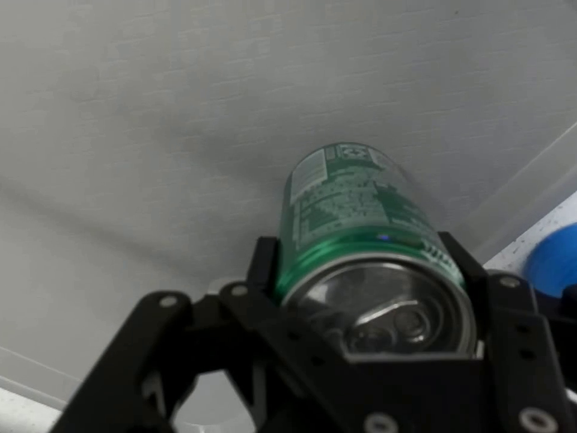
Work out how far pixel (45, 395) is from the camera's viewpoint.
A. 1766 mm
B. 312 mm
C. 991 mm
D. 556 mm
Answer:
B.
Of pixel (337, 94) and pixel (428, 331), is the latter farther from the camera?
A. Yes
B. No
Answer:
B.
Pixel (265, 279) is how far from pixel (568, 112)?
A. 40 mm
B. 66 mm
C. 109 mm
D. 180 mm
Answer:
D.
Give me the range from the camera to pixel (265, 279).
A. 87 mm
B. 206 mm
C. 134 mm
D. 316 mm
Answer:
C.
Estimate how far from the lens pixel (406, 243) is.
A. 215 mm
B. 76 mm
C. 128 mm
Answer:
C.
